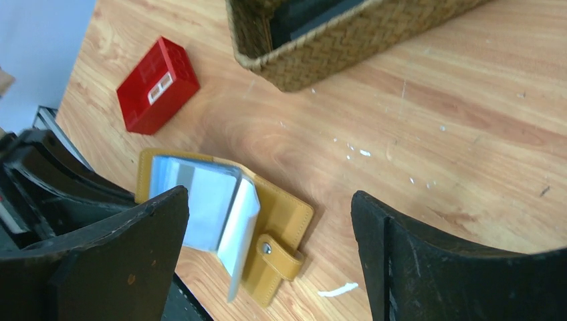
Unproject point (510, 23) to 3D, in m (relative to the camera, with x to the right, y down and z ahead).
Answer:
(0.144, -0.085, 0.178)

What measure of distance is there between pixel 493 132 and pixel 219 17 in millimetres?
280

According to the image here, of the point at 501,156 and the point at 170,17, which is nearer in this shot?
the point at 501,156

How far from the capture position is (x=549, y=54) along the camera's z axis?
16.7 centimetres

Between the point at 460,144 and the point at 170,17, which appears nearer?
the point at 460,144

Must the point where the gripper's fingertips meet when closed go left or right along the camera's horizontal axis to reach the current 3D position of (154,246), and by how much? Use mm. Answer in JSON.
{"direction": "left", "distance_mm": 42}

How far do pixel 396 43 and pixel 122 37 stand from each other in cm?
39.2

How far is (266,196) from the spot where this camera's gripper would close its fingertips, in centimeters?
9.0

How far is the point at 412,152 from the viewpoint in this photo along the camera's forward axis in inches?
7.89

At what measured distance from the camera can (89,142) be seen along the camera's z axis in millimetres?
439

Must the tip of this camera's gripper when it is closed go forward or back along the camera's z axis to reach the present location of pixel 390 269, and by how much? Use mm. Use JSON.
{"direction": "back", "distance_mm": 56}

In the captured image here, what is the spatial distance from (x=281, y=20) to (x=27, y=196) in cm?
23.8

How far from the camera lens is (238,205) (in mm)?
236

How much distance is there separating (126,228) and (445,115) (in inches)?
7.73

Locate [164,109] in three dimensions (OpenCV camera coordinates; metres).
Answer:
(-0.131, -0.056, 0.324)

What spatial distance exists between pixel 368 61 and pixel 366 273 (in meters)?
0.16

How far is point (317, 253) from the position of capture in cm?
22.9

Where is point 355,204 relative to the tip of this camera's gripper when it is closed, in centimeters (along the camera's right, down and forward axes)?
(4.2, 0.4, -1.1)

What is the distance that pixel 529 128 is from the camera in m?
0.17

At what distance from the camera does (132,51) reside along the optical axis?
0.40 meters

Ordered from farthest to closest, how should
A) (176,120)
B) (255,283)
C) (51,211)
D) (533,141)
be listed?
(176,120)
(255,283)
(51,211)
(533,141)

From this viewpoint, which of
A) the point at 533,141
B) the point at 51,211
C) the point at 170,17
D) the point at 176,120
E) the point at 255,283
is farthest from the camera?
the point at 170,17

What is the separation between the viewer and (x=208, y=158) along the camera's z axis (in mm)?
245

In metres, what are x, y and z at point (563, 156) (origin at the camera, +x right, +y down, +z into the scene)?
(0.159, -0.001, 0.160)

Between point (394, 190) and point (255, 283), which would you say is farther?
point (255, 283)

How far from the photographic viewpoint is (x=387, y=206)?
11.3 centimetres

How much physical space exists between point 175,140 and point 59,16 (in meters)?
0.37
